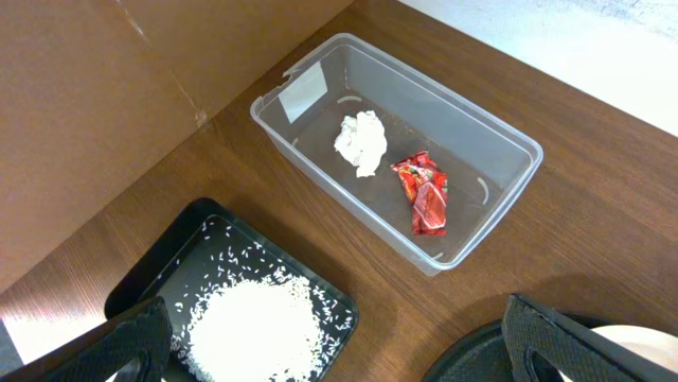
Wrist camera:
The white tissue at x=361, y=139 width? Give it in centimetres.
7.5 cm
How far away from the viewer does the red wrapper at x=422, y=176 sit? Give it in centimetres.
44.2 cm
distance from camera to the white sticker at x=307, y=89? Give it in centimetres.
50.7 cm
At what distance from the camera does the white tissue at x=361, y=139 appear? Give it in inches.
19.0 in
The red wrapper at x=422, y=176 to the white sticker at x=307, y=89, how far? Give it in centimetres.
21.2 cm
